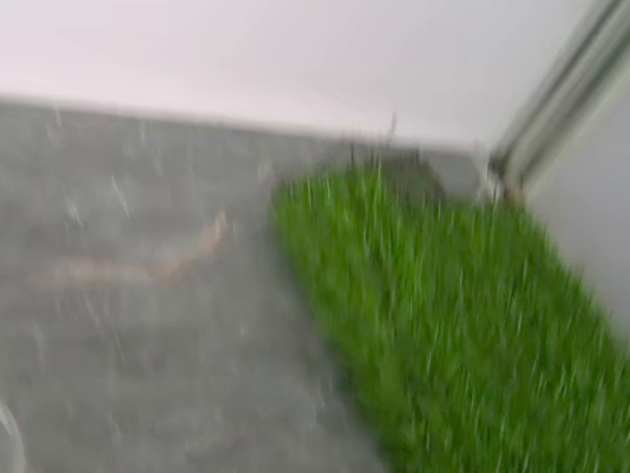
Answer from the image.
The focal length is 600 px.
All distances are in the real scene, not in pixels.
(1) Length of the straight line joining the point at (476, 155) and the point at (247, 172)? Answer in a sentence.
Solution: The point at (247, 172) lies at a distance from the point at (476, 155) of about 8.1 inches.
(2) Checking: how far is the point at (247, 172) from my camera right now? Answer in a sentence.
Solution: The distance between the lens and the point at (247, 172) is 18.6 inches.
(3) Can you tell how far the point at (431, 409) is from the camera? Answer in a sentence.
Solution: The z-distance from the camera to the point at (431, 409) is 13.3 inches.
